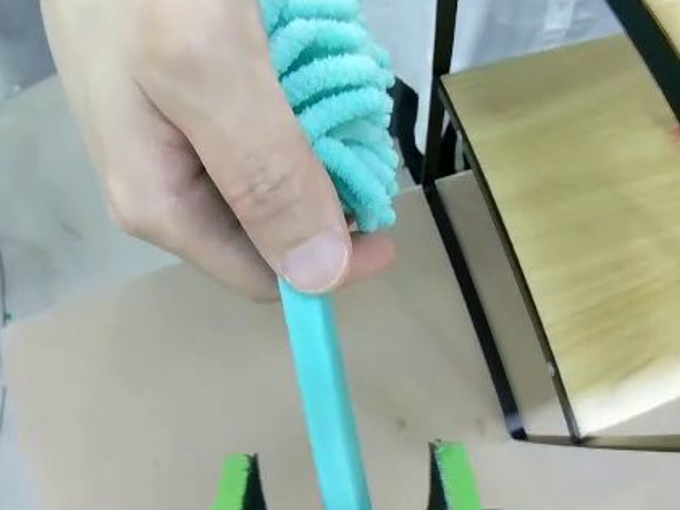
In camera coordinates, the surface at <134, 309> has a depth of 47 cm.
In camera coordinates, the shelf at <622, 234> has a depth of 28 cm.
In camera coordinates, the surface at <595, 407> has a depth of 25 cm.
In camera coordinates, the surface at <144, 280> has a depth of 47 cm.
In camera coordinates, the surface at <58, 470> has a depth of 43 cm.
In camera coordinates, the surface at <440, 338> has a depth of 43 cm.
